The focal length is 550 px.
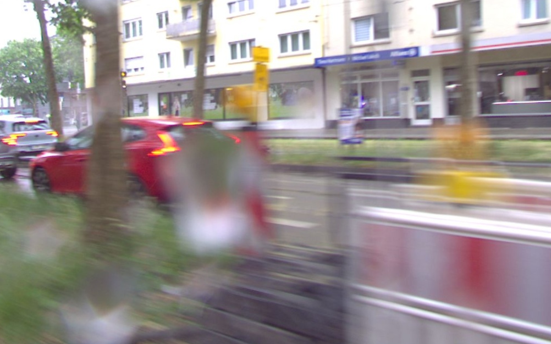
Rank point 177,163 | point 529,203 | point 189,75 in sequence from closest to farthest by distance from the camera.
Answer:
point 177,163, point 529,203, point 189,75

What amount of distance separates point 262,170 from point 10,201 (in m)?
5.17

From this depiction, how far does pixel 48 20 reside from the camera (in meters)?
21.2

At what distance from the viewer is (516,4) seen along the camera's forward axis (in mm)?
22560

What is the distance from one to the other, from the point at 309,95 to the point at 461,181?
19453mm

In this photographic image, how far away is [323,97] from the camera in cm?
2934

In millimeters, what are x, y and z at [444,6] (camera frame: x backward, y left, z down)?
(-24578, -7714, -7324)

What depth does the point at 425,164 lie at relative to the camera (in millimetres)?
10819

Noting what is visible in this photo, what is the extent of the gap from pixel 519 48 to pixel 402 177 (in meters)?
20.8

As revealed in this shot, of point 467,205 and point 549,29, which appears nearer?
point 467,205

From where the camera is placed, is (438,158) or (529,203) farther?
(438,158)

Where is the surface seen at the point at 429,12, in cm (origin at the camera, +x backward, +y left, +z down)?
(-2498, -716, -716)

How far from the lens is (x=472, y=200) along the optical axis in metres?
10.4

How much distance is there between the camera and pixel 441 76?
82.1ft

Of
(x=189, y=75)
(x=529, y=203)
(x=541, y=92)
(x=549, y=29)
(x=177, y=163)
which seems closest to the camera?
(x=177, y=163)

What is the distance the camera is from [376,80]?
3261cm

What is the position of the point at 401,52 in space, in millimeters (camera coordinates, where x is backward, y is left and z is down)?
(-24993, -5806, -5349)

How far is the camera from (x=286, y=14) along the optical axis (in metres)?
30.3

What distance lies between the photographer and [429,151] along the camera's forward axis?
37.3 ft

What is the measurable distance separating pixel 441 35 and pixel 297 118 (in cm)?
911

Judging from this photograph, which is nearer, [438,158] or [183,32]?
[438,158]

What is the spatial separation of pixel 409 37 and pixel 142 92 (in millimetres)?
21082

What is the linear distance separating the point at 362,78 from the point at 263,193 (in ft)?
64.3
